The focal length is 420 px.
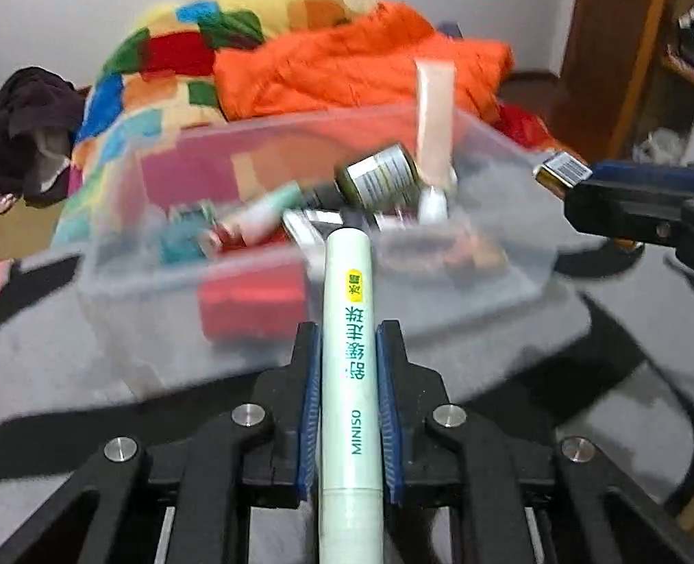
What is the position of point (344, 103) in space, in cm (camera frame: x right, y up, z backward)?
(-0.4, 25.8, -57.1)

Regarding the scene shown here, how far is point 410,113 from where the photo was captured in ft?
1.014

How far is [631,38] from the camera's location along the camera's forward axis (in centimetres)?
148.4

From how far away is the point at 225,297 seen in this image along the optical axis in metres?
0.169

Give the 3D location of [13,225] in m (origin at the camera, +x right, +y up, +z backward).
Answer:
(-0.713, 0.093, -0.686)

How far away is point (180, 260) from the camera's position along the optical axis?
0.259m

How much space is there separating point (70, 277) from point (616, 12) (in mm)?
2448

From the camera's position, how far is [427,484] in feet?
0.236

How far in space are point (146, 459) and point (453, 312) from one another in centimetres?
18.9

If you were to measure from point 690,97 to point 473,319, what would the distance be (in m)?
1.631

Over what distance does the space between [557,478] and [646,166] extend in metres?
0.131

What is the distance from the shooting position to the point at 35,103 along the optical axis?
68.1 centimetres

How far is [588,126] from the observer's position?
198.0cm

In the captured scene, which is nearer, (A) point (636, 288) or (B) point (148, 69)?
(A) point (636, 288)

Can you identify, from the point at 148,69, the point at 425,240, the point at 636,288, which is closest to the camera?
the point at 425,240

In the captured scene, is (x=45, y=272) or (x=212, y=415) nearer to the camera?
(x=212, y=415)

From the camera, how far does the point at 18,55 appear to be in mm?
1133

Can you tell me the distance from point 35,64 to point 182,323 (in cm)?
181.5

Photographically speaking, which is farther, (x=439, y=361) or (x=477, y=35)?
(x=477, y=35)

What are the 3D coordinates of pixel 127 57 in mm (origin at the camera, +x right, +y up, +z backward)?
(-451, 438, -677)

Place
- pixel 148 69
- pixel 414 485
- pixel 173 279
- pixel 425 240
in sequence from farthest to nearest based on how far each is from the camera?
1. pixel 148 69
2. pixel 425 240
3. pixel 173 279
4. pixel 414 485

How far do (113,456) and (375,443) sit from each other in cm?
6.2

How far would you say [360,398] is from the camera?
104mm
